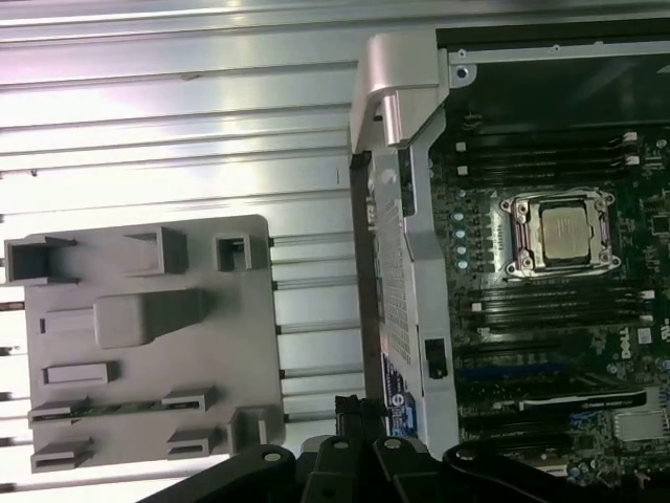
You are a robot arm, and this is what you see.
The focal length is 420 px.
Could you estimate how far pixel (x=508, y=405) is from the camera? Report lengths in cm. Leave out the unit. 29.5
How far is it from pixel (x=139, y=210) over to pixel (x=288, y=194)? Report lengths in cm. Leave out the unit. 13.5
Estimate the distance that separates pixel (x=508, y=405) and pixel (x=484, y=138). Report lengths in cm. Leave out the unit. 22.0
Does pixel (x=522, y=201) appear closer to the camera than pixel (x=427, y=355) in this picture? No.
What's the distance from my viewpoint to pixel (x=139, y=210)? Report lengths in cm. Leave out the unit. 37.4
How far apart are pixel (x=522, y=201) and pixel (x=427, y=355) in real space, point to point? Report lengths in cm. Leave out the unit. 21.8
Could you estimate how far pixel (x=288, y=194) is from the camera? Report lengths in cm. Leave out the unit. 37.7
